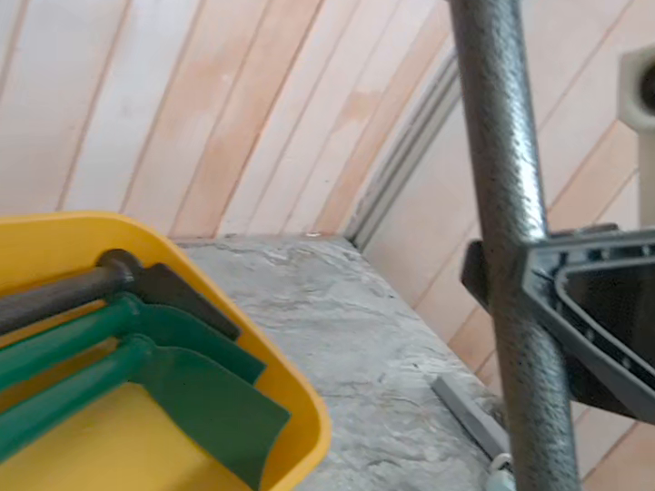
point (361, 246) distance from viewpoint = 0.905 metres
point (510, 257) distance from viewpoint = 0.183 metres
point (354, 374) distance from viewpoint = 0.613 metres
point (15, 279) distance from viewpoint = 0.420 metres
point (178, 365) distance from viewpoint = 0.441 metres
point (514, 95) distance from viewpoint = 0.179 metres
